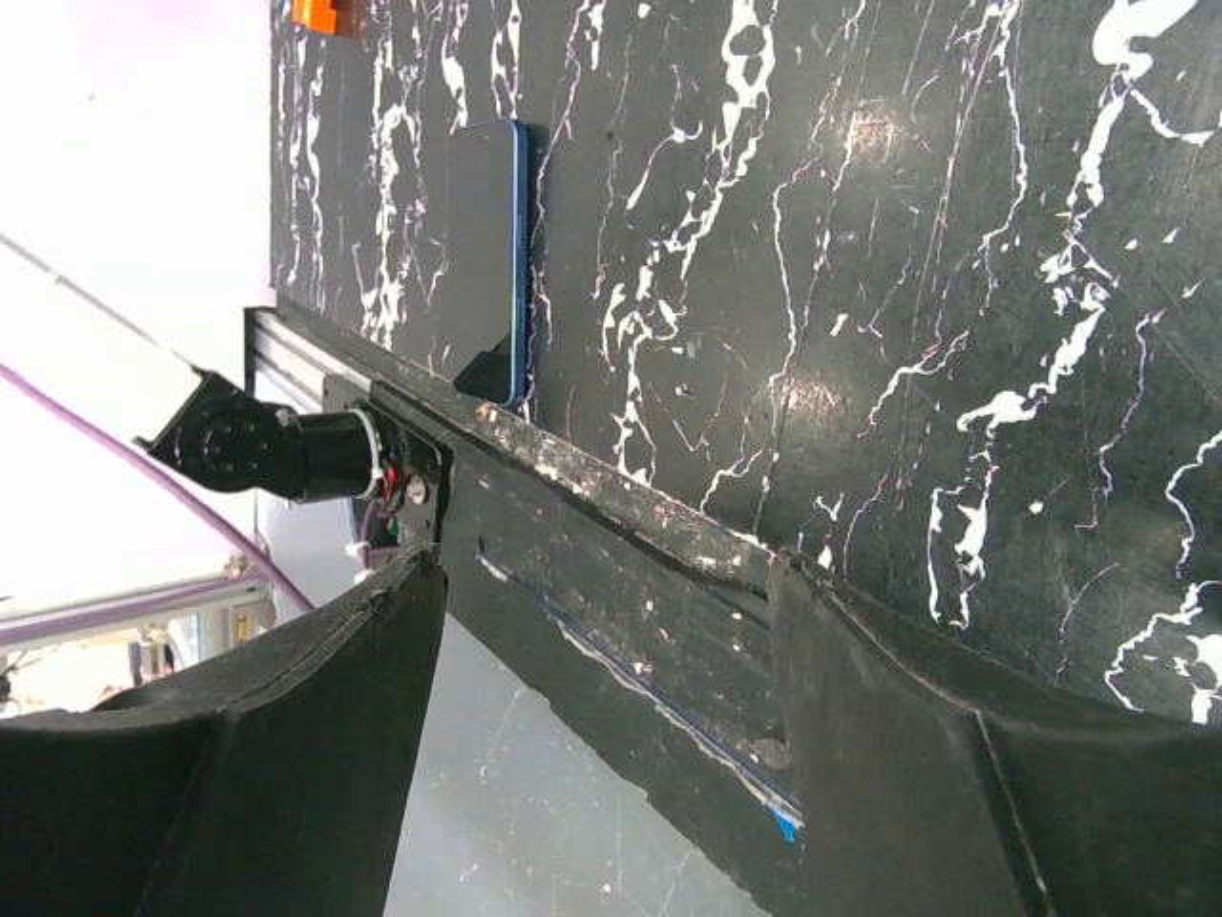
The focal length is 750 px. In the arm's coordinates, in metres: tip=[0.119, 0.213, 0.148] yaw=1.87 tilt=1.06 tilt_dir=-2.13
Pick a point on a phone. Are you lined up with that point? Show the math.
Phone: at (482, 335)
Where the gripper would land if lowered straight down: (937, 489)
Error right in the image ≈ -0.261 m
Error up in the image ≈ 0.053 m
Image right, in the arm's axes = (cos(yaw), sin(yaw)) = (cos(1.87), sin(1.87)) = (-0.295, 0.956)
Image up, in the arm's axes = (-sin(yaw), cos(yaw)) = (-0.956, -0.295)
Move = error right * image right + error up * image up = -0.261 * (-0.295, 0.956) + 0.053 * (-0.956, -0.295) = (0.026, -0.265) m
Goal = tip + move = (0.119, 0.213) + (0.026, -0.265) = (0.145, -0.052) m
Length of the move = sqrt(0.026^2 + (-0.265)^2) = 0.266 m
Lined up (within 0.02 m)? 0.266 >= 0.02, so no
